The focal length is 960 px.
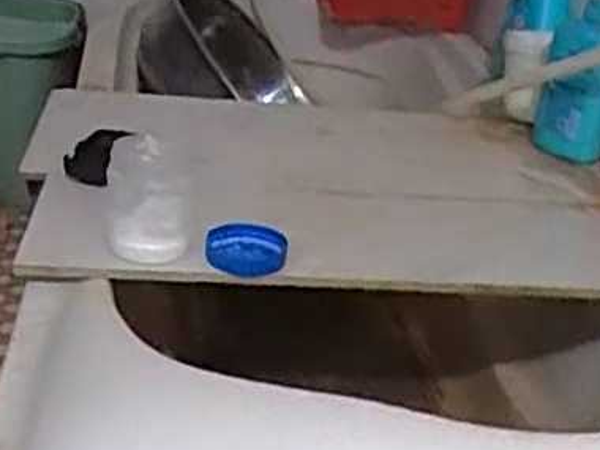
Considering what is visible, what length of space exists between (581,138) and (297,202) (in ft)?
1.191

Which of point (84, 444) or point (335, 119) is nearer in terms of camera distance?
point (84, 444)

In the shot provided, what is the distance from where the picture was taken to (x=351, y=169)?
1051mm

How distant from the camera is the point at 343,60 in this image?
1.979m

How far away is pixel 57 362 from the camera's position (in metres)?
0.716

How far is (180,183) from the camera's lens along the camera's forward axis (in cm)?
83.5

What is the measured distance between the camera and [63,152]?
988mm

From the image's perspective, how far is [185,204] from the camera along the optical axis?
83.7 centimetres

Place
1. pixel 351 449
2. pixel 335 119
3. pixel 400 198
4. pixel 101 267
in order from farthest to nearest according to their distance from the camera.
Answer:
1. pixel 335 119
2. pixel 400 198
3. pixel 101 267
4. pixel 351 449

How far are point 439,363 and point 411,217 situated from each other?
0.274 metres

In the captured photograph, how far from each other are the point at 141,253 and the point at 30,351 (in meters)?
0.129

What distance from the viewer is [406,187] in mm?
1036

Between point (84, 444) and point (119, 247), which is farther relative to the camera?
point (119, 247)

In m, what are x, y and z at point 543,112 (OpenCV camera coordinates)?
(0.287, -0.132, 1.124)

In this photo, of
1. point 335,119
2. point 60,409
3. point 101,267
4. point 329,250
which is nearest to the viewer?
point 60,409

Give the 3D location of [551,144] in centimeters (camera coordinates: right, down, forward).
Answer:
(30.0, -9.6, 114.1)

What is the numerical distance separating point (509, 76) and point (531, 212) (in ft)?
0.686

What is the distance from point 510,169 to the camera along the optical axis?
1.076 metres

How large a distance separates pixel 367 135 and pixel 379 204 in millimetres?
152

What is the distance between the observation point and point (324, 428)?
1.930ft

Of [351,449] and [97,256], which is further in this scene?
[97,256]

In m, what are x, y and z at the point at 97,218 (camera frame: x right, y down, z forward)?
(-0.185, -0.006, 0.881)

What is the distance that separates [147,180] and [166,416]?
0.258m
